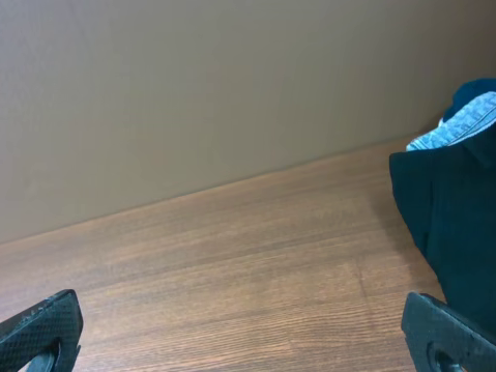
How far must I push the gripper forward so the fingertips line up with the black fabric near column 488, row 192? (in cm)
Looks like 23.3 centimetres.

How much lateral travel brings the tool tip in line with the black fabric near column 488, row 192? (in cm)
Roughly 24.0 centimetres right.

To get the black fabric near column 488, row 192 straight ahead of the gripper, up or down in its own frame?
You'd move down.

